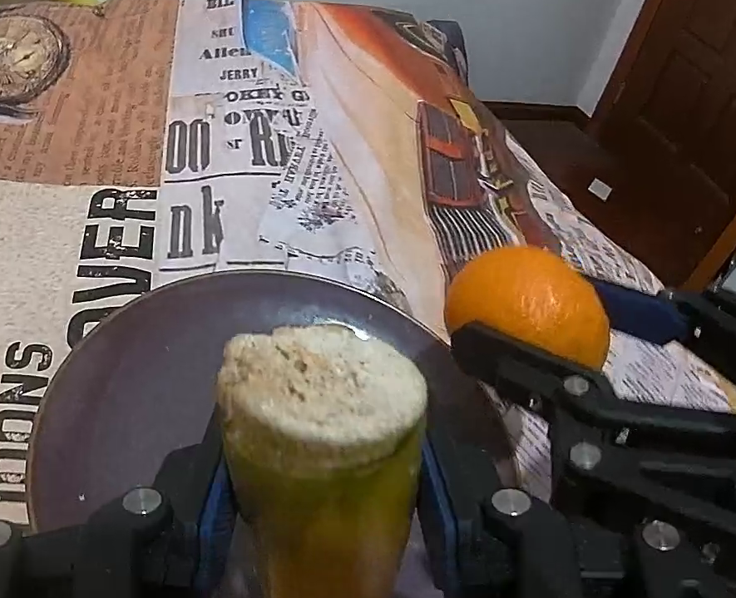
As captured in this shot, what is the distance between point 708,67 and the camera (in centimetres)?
145.9

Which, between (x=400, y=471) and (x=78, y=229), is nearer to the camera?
(x=400, y=471)

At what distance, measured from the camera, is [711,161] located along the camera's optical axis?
1.575m

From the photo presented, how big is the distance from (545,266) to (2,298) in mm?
245

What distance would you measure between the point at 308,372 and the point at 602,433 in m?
0.073

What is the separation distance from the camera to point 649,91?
1721mm

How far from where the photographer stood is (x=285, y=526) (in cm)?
9.0

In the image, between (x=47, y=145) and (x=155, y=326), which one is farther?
(x=47, y=145)

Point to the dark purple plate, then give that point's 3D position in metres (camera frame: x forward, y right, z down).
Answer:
[130,396], at (0.188, -0.095, 0.040)

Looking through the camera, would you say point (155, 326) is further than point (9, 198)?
No

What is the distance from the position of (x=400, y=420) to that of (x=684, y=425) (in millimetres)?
75

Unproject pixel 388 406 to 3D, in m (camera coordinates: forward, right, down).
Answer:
(0.088, 0.004, 0.019)

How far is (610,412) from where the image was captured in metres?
0.111

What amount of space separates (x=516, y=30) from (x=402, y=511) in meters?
1.834

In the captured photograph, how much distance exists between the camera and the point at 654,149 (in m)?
1.787

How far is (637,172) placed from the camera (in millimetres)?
1882

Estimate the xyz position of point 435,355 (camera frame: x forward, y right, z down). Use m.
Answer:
(0.238, 0.032, 0.026)

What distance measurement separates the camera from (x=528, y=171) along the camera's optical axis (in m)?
0.444
